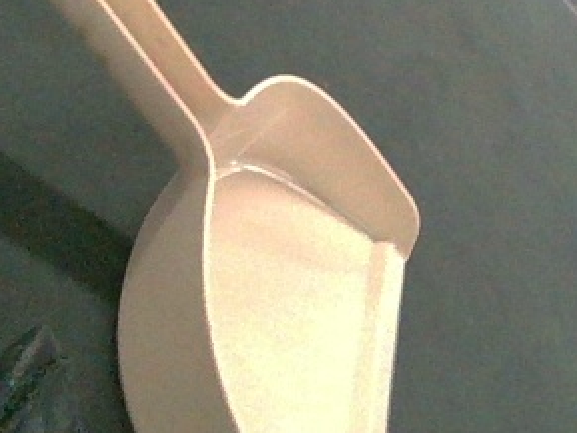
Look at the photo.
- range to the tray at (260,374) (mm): 344
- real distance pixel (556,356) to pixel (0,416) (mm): 549
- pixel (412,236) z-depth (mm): 456
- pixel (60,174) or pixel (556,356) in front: pixel (60,174)
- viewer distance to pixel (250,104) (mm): 322
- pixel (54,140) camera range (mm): 329
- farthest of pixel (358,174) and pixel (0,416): pixel (358,174)
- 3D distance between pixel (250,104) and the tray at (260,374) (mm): 113
